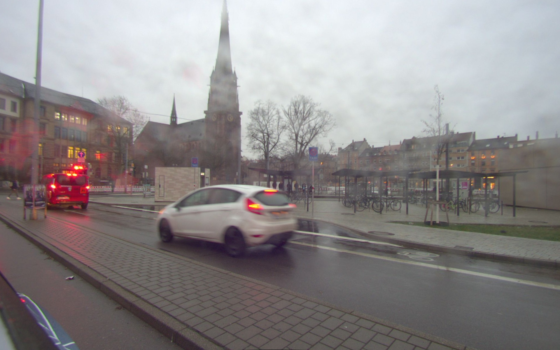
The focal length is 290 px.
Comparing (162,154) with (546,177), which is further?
(162,154)

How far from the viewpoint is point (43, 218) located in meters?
11.1

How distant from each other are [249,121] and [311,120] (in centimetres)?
1389

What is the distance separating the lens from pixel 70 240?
6817mm

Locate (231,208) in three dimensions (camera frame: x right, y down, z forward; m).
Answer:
(-0.90, 0.67, 5.91)

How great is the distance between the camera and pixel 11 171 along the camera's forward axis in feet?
193

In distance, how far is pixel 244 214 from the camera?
564 cm

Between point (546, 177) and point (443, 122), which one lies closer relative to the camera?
point (443, 122)

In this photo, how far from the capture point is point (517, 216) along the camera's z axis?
16.3 m

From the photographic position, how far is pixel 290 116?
64.1 meters

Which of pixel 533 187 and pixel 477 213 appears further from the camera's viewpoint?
pixel 533 187

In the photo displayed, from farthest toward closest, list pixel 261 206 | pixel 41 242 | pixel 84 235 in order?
pixel 84 235
pixel 41 242
pixel 261 206

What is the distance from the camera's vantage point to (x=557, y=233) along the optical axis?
445 inches

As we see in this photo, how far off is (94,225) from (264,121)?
61.1 meters

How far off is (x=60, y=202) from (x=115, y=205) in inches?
188

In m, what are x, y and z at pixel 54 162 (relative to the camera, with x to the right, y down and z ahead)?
(-52.96, -2.57, 69.66)

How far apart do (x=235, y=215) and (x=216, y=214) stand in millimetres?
553

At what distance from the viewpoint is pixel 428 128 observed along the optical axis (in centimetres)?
1299

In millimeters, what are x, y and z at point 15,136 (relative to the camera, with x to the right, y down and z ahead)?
(-55900, -7808, 62472)

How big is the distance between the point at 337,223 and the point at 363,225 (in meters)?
1.01

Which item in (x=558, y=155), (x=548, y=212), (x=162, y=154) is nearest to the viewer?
(x=548, y=212)

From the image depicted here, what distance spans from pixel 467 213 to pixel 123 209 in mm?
21159

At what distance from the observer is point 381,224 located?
11.9 meters
